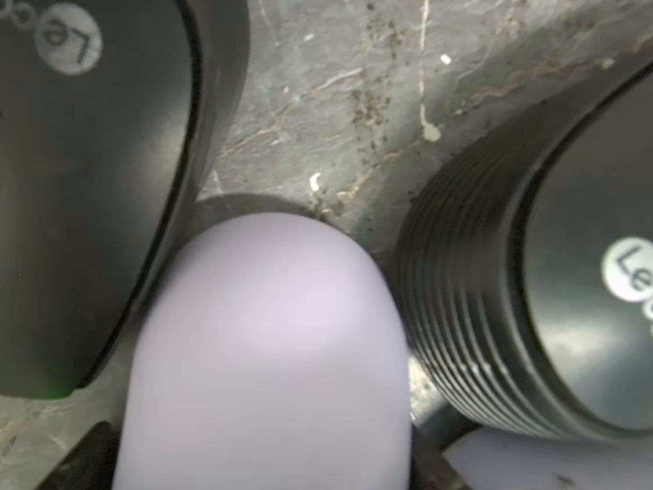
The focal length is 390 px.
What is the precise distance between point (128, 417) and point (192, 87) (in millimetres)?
58

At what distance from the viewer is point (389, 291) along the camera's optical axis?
9.7 centimetres

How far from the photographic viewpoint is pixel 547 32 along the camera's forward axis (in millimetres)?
97

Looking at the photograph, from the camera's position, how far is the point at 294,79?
0.086 meters

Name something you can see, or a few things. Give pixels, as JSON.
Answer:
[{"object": "lilac mouse", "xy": [267, 365]}]

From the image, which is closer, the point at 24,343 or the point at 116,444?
the point at 24,343

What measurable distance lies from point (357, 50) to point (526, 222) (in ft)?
0.159

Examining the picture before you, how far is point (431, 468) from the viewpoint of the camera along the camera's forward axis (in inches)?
3.47

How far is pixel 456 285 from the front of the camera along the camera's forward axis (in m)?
0.077

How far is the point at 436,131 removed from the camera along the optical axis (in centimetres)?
9.5

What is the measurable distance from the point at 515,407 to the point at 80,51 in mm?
93

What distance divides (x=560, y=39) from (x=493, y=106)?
0.020 m

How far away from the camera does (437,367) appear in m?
0.087

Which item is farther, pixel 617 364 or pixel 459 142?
pixel 459 142

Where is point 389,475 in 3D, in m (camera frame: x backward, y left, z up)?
(-0.076, -0.010, -0.039)

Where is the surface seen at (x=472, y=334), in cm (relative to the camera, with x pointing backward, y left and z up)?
(-7.7, -2.5, -1.5)

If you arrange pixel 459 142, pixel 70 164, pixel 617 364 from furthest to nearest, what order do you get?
1. pixel 459 142
2. pixel 617 364
3. pixel 70 164

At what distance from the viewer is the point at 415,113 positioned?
93 millimetres
